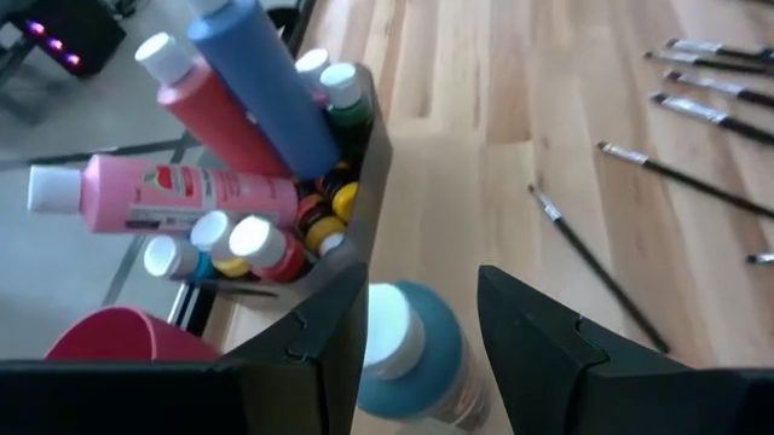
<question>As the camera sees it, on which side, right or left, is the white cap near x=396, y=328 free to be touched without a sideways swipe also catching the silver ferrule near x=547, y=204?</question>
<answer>left</answer>
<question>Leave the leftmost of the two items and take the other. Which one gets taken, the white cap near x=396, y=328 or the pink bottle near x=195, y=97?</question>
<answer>the white cap</answer>
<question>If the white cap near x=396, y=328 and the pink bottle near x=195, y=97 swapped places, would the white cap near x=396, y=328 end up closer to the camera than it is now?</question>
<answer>no</answer>
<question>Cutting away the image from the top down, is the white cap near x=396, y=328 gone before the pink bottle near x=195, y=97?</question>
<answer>no</answer>
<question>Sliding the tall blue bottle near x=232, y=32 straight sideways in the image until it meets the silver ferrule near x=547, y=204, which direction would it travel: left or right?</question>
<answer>right</answer>
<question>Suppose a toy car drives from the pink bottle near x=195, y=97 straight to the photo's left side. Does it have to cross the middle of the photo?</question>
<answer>no</answer>
